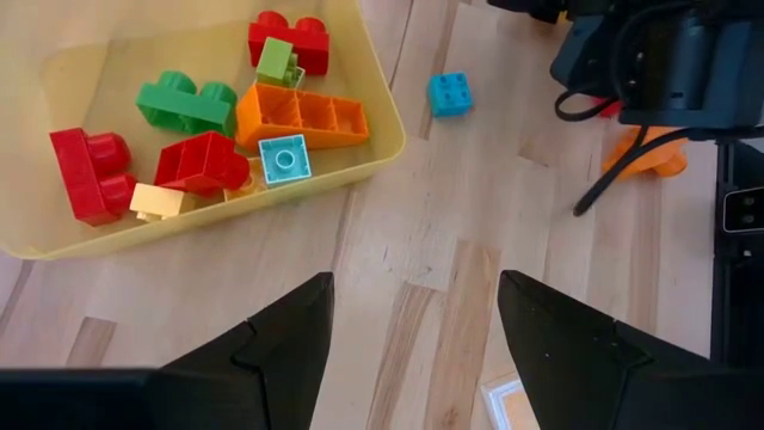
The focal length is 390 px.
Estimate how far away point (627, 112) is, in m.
0.228
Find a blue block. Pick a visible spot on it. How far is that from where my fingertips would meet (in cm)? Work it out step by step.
Where the fingertips would meet: pixel (421, 286), depth ≈ 11.0 cm
Blue block: pixel (450, 93), depth ≈ 34.5 cm
Ahead = object depth − fingertip depth = 34.5 − 11.0 = 23.5 cm
Right of the fingertips ≈ 4.8 cm
Down from the fingertips ≈ -13.1 cm
Straight-line distance = √(ahead² + right² + down²) = √(23.5² + 4.8² + (-13.1)²) = 27.3 cm
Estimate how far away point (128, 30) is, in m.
0.318
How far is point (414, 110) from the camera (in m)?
0.356
